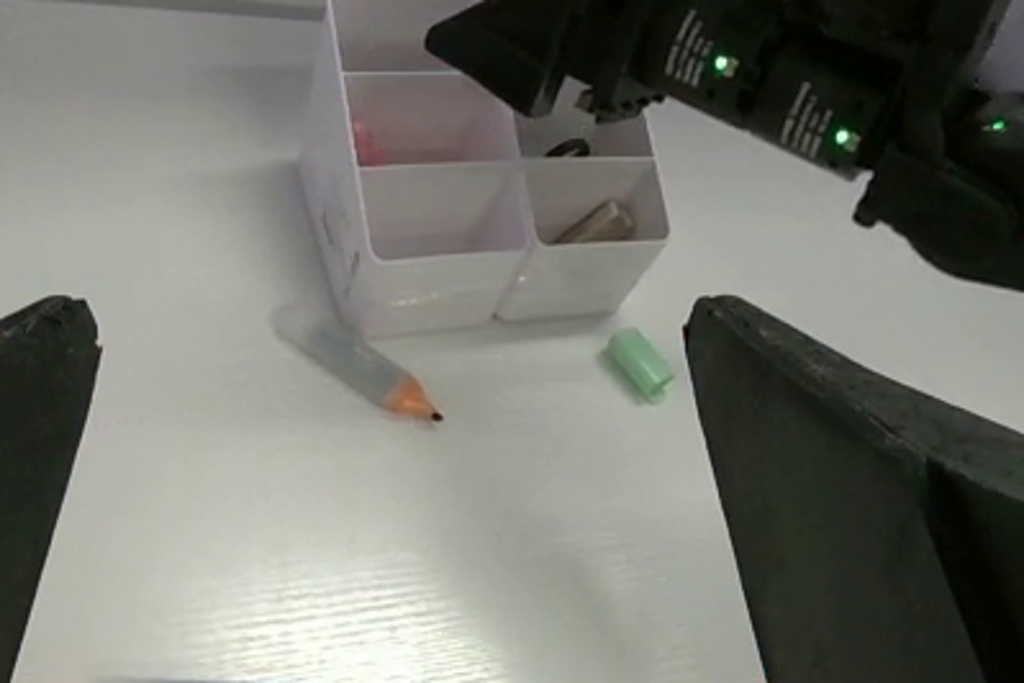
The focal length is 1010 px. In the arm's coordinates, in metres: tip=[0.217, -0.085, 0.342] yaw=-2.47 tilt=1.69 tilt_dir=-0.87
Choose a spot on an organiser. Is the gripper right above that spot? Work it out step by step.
Organiser: at (440, 204)
Going straight down, the gripper lands: below the image
Error right in the image ≈ 0.081 m
Error up in the image ≈ 0.311 m
Image right, in the arm's axes = (cos(yaw), sin(yaw)) = (cos(-2.47), sin(-2.47)) = (-0.783, -0.622)
Image up, in the arm's axes = (-sin(yaw), cos(yaw)) = (0.622, -0.783)
Move = error right · image right + error up · image up = 0.081 · (-0.783, -0.622) + 0.311 · (0.622, -0.783) = (0.130, -0.294) m
Goal = tip + move = (0.217, -0.085) + (0.130, -0.294) = (0.347, -0.379) m
Distance to move = √(0.130² + (-0.294)²) = 0.321 m
Lined up (within 0.02 m)? 0.321 ≥ 0.02, so no
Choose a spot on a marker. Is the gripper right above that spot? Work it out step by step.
Marker: at (314, 332)
Going straight down, the gripper lands: below the image
Error right in the image ≈ 0.024 m
Error up in the image ≈ 0.255 m
Image right, in the arm's axes = (cos(yaw), sin(yaw)) = (cos(-2.47), sin(-2.47)) = (-0.783, -0.622)
Image up, in the arm's axes = (-sin(yaw), cos(yaw)) = (0.622, -0.783)
Move = error right · image right + error up · image up = 0.024 · (-0.783, -0.622) + 0.255 · (0.622, -0.783) = (0.140, -0.215) m
Goal = tip + move = (0.217, -0.085) + (0.140, -0.215) = (0.357, -0.300) m
Distance to move = √(0.140² + (-0.215)²) = 0.257 m
Lined up (within 0.02 m)? 0.257 ≥ 0.02, so no
